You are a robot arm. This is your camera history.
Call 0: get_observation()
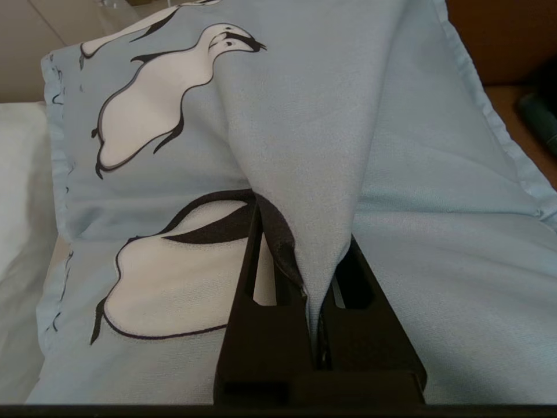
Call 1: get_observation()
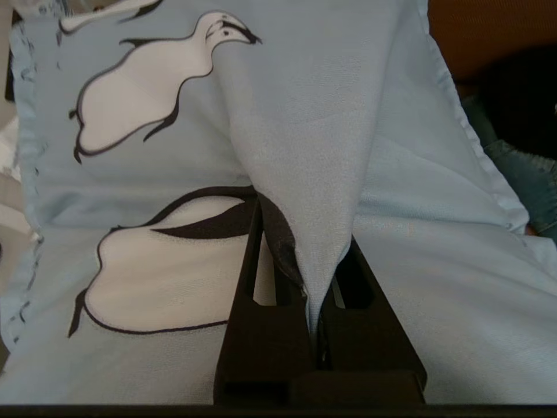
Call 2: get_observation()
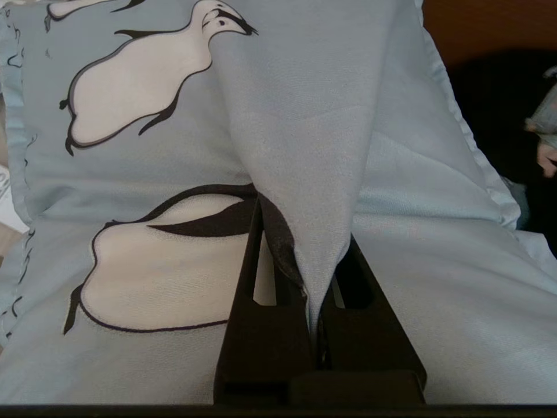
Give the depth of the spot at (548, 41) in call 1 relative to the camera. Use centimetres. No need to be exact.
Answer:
51
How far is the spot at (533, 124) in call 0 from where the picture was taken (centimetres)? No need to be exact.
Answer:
62
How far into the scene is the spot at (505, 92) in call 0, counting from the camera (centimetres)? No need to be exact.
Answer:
66
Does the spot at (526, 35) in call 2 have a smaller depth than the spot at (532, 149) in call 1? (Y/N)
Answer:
Y
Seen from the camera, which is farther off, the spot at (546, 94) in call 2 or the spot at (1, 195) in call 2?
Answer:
spot at (546, 94) in call 2
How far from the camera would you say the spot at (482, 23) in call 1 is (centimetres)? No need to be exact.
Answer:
50
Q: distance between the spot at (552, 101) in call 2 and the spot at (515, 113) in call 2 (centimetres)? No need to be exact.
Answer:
4
